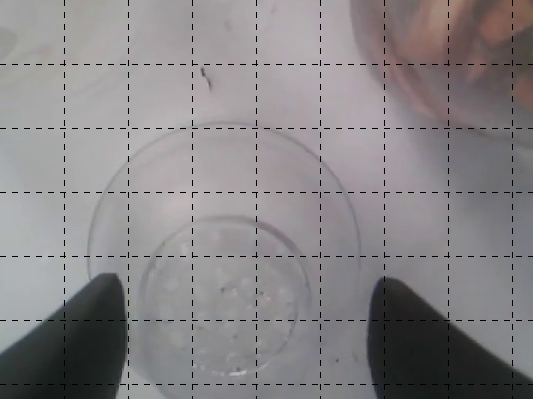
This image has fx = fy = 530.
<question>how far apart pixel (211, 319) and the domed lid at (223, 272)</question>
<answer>1.7 cm.</answer>
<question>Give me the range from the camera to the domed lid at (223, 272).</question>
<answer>18.5 cm.</answer>
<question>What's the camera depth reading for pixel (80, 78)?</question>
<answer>17.4 cm.</answer>
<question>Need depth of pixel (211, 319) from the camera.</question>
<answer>18.7 cm.</answer>
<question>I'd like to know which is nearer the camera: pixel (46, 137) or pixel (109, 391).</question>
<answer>Pixel (109, 391).</answer>
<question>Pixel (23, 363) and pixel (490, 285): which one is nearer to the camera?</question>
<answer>Pixel (23, 363).</answer>
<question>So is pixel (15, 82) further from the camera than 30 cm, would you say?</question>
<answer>No.</answer>
